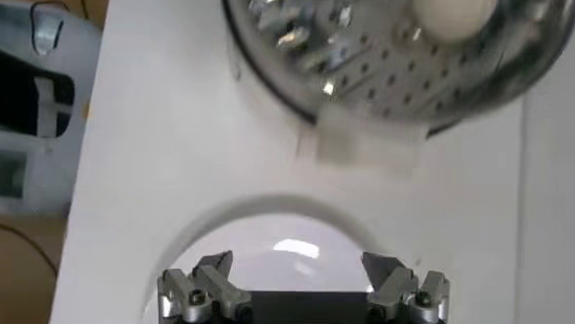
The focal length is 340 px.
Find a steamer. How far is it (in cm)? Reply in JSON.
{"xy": [362, 79], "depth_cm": 31.3}
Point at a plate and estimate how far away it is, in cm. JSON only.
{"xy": [289, 236], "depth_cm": 41.8}
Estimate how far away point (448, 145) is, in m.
0.478
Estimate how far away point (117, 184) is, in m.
0.415
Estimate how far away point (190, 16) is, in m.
0.447
